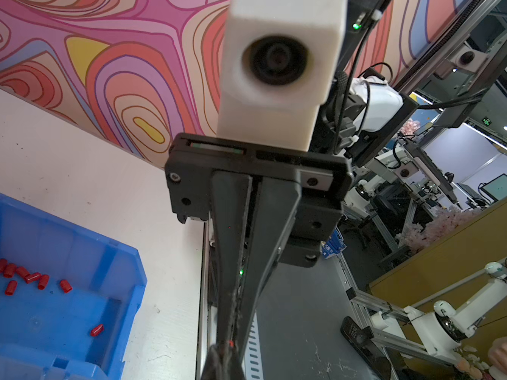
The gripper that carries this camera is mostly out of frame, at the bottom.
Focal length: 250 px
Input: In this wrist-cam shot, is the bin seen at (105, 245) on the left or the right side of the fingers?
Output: left
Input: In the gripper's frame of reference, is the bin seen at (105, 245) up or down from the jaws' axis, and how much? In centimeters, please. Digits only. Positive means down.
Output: 9.4
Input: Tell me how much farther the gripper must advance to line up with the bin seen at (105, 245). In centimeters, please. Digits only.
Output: 22.0
